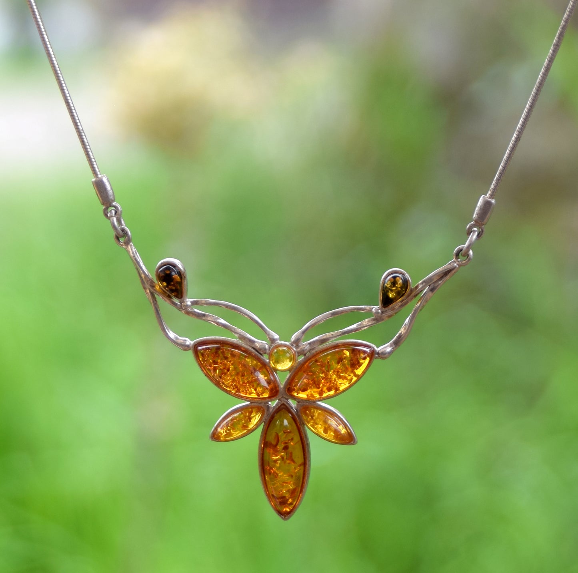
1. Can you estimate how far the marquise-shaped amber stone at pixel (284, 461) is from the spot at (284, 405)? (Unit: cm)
Roughly 1.0 cm in a straight line.
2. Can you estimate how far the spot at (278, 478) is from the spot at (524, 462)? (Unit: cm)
Roughly 10.9 cm in a straight line.
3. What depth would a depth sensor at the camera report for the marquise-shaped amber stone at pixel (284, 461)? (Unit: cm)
It's 17.9 cm away.
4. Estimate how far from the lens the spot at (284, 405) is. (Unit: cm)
It's 17.9 cm away.
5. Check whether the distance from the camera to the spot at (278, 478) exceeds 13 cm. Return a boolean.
true
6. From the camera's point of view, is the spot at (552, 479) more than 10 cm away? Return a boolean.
true
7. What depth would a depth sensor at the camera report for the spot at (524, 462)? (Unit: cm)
Its depth is about 26.5 cm.
